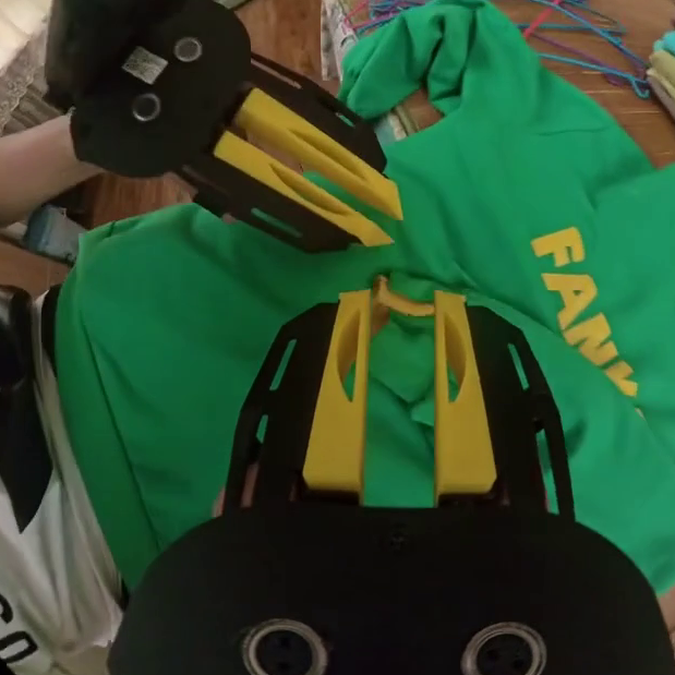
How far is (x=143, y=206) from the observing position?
109.8 cm

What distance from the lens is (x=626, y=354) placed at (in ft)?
0.605

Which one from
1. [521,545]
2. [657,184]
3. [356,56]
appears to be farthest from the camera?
[356,56]

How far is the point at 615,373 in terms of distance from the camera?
0.608ft

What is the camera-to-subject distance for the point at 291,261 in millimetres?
209

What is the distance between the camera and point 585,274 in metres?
0.192

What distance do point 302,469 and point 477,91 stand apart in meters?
0.330

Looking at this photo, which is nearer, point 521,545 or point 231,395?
point 521,545

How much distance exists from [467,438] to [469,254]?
0.177 m

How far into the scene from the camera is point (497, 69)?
7.90 inches

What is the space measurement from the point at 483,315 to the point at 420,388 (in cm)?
12.4

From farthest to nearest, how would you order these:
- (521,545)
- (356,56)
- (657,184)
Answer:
(356,56) > (657,184) > (521,545)

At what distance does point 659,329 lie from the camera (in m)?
0.175

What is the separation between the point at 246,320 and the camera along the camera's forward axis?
0.699 feet

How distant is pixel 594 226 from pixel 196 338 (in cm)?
32.8

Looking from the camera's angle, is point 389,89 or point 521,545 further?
point 389,89

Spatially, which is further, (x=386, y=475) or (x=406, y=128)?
(x=406, y=128)

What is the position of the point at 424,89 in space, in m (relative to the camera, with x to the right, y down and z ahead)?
(0.086, -0.271, 0.257)

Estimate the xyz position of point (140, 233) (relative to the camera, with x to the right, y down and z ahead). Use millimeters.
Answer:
(-161, -76, 212)

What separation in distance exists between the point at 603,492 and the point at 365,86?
435 mm

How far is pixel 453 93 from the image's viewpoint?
0.238 m

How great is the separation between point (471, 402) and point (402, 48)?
336 millimetres

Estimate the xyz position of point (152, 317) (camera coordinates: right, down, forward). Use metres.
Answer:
(-0.138, -0.011, 0.209)
